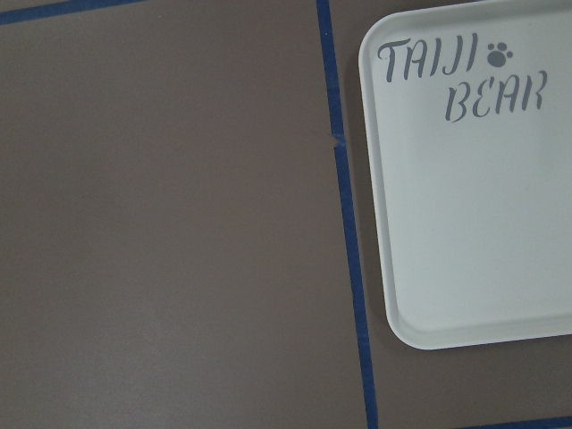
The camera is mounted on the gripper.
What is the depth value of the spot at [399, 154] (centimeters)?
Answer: It's roughly 33.5 cm from the lens.
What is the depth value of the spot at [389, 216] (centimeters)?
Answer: It's roughly 34.0 cm from the lens.
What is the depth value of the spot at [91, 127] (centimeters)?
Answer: It's roughly 34.5 cm from the lens.
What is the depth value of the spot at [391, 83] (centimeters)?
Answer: It's roughly 32.9 cm from the lens.
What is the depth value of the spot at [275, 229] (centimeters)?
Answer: It's roughly 34.7 cm from the lens.
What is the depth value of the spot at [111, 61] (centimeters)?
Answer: It's roughly 33.9 cm from the lens.
